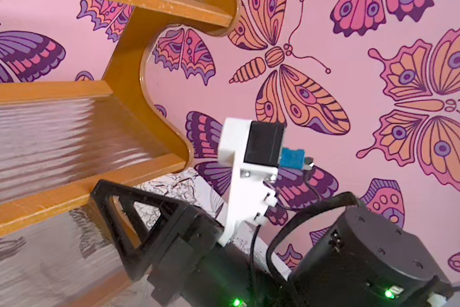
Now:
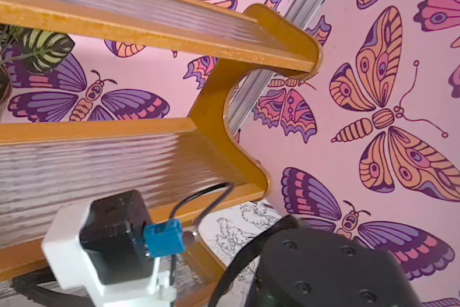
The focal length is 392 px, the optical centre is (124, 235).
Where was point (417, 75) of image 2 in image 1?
[303, 11]
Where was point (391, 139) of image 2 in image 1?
[282, 77]
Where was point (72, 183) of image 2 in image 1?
out of view
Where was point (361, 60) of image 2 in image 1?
out of view
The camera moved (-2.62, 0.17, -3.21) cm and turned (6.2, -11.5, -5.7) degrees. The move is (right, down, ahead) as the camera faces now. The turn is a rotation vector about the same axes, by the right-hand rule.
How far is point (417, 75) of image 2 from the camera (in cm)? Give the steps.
In image 1: (303, 11)
Lens distortion: small, but non-square pixels can throw off triangulation
Depth by eye ≈ 64.7 cm
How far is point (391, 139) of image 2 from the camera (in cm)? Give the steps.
In image 1: (282, 77)
Lens distortion: small, but non-square pixels can throw off triangulation
Depth by eye ≈ 68.7 cm
